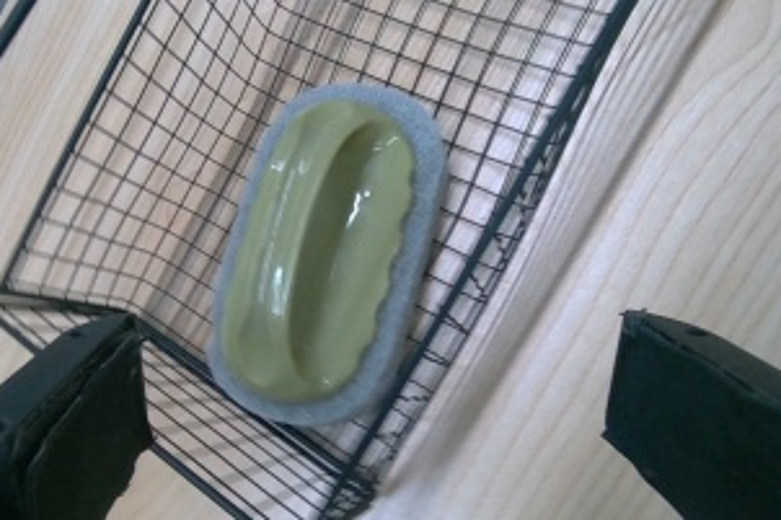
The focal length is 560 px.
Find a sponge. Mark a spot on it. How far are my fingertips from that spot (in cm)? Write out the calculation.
Where the fingertips would meet: at (363, 345), depth ≈ 11.4 cm
Sponge: at (332, 228), depth ≈ 20.1 cm
Ahead = object depth - fingertip depth = 20.1 - 11.4 = 8.7 cm
Right of the fingertips ≈ -0.4 cm
Down from the fingertips ≈ -3.6 cm
Straight-line distance = sqrt(ahead^2 + right^2 + down^2) = sqrt(8.7^2 + (-0.4)^2 + (-3.6)^2) = 9.4 cm
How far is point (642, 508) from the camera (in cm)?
18.9
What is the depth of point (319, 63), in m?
0.252
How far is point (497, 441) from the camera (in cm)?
20.8
